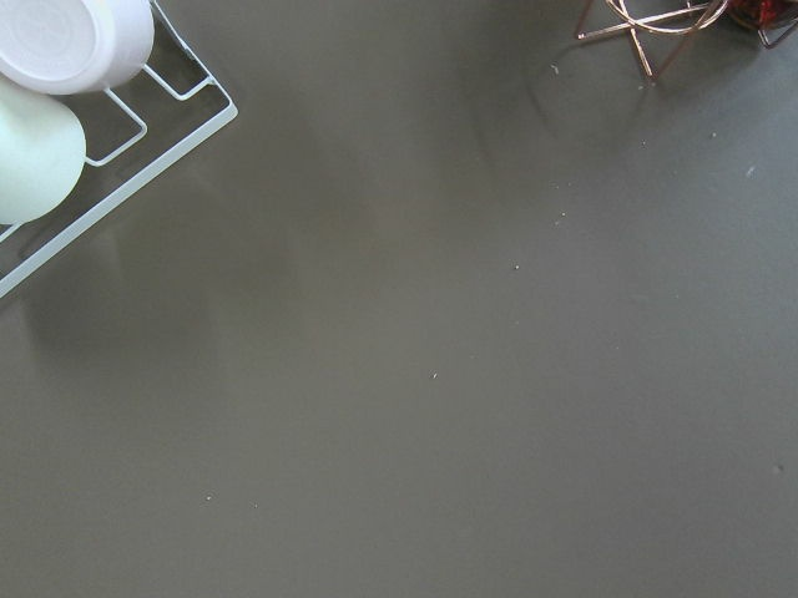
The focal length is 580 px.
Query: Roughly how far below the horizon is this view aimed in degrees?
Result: 81°
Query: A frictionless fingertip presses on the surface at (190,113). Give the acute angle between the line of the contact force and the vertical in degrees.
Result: 2°
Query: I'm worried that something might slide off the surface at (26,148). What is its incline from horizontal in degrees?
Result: 71°
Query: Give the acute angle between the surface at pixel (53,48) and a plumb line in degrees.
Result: 49°
